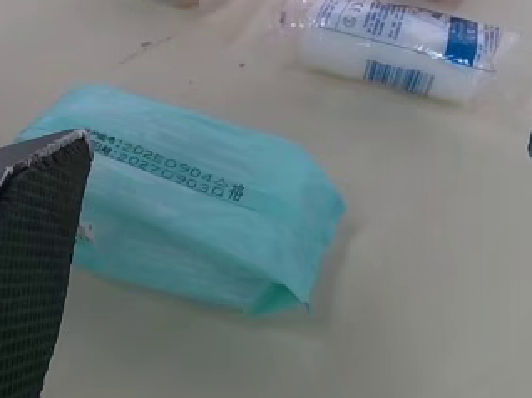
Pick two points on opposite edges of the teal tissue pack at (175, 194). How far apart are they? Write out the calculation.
True span ≈ 5.0 cm
Edge pixels: (149, 286), (199, 114)
Span in the image = sqrt((199 - 149)^2 + (286 - 114)^2) = 179 px
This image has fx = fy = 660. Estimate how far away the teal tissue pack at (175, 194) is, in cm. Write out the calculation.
Depth = focal length * true span / span in the image = 660 * 5.0 / 179 = 18.4 cm
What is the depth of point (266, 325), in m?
0.166
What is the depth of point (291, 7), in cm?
24.4
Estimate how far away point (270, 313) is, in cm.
16.9
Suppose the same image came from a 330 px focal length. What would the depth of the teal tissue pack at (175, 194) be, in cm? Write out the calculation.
Depth = focal length * true span / span in the image = 330 * 5.0 / 179 = 9.2 cm
